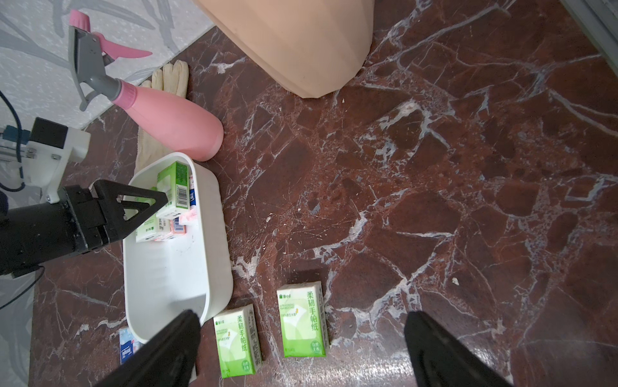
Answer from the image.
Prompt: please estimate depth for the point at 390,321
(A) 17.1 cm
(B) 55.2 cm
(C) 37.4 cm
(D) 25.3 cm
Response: D

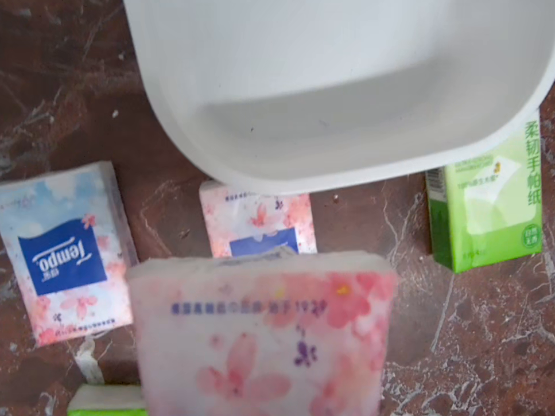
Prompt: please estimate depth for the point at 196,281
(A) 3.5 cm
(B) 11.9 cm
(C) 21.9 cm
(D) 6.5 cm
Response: D

